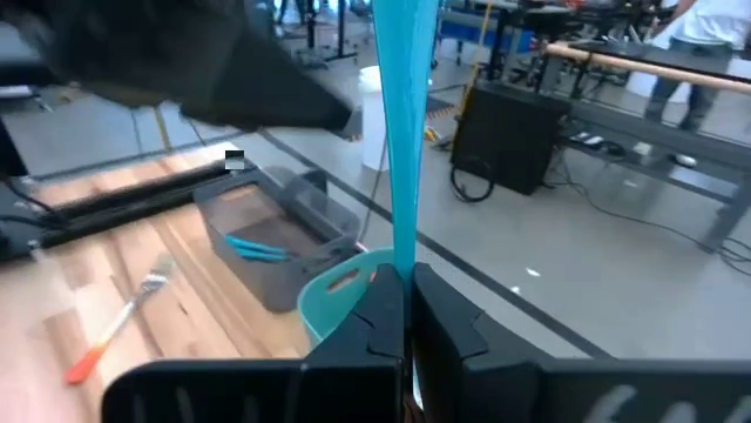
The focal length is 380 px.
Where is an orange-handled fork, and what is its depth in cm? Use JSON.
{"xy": [157, 276], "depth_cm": 47.6}
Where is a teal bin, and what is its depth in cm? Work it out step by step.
Position in the image: (332, 293)
Edge pixels: (304, 323), (378, 249)
Apparent size = √((378 - 304)² + (323 - 249)²) = 105 px
True size ≈ 11.5 cm
Depth = focal length × true size / apparent size = 380 × 11.5 / 105 = 41.6 cm
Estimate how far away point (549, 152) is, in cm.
221.8
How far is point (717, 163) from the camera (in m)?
2.045
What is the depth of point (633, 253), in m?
2.030
